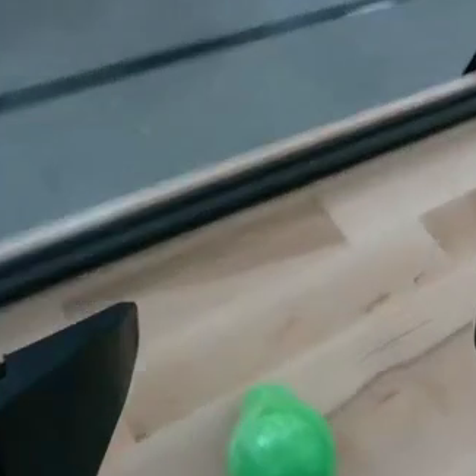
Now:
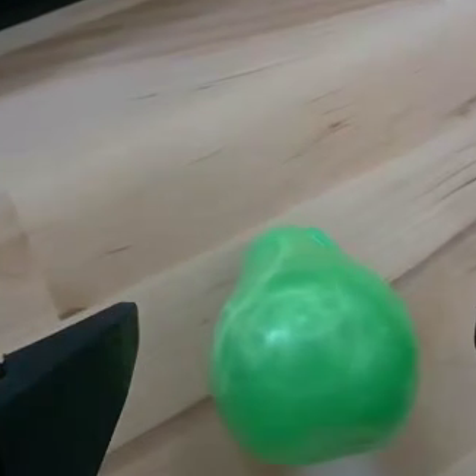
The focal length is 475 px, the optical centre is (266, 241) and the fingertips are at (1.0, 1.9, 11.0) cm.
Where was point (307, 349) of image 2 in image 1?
[278, 446]
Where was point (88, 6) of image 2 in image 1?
[156, 250]
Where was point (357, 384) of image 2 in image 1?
[304, 466]
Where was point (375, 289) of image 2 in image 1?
[312, 416]
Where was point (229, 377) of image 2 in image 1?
[238, 466]
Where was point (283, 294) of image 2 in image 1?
[265, 418]
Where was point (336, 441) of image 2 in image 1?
out of view
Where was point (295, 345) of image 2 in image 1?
[272, 444]
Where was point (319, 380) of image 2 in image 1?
[284, 463]
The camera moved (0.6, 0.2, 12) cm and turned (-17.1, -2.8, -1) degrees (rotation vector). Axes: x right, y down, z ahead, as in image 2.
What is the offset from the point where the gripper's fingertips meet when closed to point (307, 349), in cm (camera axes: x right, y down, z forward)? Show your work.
Match in image 1: (278, 446)
Lens distortion: small
Corrected for the turn = (278, 446) rotated by (17.1, 2.8, 1) degrees = (297, 294)
Shift in y = 294 - 349 = -55 px
Pixels from centre = 294 - 241 = 53 px
Depth = (focal length · move down - pixels from centre · move ahead) / shift = (475 · 0.2 - 53 · 12) / (-55) = (95 - 636) / (-55) = -541 / (-55) = 9.8 cm
Right of the camera = (x - centre x) · depth / focal length = (307 - 266) · 9.8 / 475 = 0.8 cm
Down from the camera = (y - centre y) · depth / focal length = (349 - 241) · 9.8 / 475 = 2.2 cm
From the fingertips = (right, down, depth) - fingertips = (0.8, 2.2, 9.8) - (1.0, 1.9, 11.0) = (-0.2, 0.3, -1.2) cm
Would closing now pinch that exact spot? yes
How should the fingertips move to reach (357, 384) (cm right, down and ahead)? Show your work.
Match in image 1: (304, 466)
Lens distortion: small
Corrected for the turn = (304, 466) rotated by (17.1, 2.8, 1) degrees = (321, 311)
Shift in y = 311 - 384 = -73 px
Pixels from centre = 311 - 241 = 70 px
Depth = (focal length · move down - pixels from centre · move ahead) / shift = (475 · 0.2 - 70 · 12) / (-73) = (95 - 840) / (-73) = -745 / (-73) = 10.2 cm
Right of the camera = (x - centre x) · depth / focal length = (357 - 266) · 10.2 / 475 = 2.0 cm
Down from the camera = (y - centre y) · depth / focal length = (384 - 241) · 10.2 / 475 = 3.1 cm
From the fingertips = (right, down, depth) - fingertips = (2.0, 3.1, 10.2) - (1.0, 1.9, 11.0) = (1.0, 1.2, -0.8) cm
Would closing now pinch that exact spot? yes
